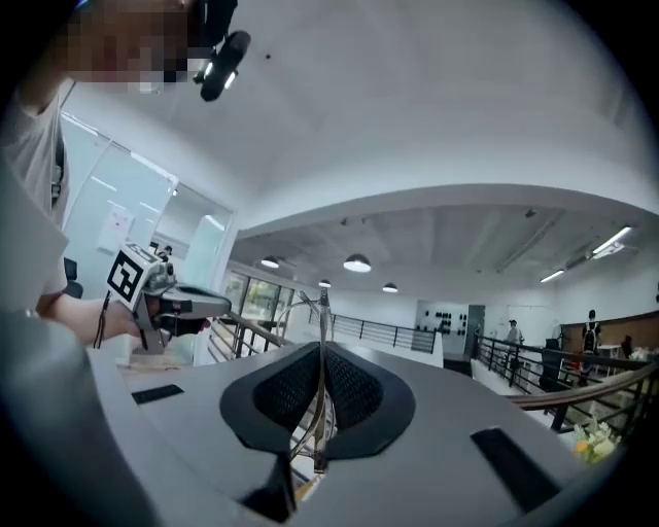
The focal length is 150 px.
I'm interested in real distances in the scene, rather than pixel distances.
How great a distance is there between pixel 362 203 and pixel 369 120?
1423 mm

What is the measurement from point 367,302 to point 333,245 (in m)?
3.405

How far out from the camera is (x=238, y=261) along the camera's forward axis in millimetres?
4686

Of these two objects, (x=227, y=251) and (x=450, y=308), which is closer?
(x=227, y=251)

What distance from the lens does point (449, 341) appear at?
5.589 metres

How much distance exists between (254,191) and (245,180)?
25.5 cm

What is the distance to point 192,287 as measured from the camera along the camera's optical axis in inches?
9.44

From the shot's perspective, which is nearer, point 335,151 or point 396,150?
point 396,150

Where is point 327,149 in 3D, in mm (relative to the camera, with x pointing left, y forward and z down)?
(-21, 1765, -1482)

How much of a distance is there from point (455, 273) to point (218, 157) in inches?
306.22

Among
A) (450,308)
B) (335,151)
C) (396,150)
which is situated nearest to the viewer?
(396,150)

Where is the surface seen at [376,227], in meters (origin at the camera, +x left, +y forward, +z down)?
(-1.344, 4.044, -0.970)

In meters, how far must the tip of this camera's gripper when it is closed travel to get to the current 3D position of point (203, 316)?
0.205

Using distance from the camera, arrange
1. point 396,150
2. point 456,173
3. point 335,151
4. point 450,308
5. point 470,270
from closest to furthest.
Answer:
point 456,173
point 396,150
point 335,151
point 470,270
point 450,308

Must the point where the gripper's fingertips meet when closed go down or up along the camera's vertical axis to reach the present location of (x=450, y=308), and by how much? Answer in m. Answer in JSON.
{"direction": "down", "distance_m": 2.018}

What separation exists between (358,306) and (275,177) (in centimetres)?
647.8

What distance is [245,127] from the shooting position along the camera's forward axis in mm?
1834

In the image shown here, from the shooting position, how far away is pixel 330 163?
1.610 meters

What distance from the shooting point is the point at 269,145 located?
2.165 metres

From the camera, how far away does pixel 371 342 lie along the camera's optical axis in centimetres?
633.9

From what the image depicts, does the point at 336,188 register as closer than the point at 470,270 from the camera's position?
Yes

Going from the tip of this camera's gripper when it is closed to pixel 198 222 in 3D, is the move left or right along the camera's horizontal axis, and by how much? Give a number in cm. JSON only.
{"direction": "left", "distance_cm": 179.9}

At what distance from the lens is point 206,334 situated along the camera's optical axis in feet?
5.717

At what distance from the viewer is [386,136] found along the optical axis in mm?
1292

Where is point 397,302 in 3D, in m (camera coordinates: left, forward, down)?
(-3.172, 6.479, 1.693)

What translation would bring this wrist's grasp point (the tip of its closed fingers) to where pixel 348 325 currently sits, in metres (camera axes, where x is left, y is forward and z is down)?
(-1.068, 7.059, 2.913)

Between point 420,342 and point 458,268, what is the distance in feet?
11.106
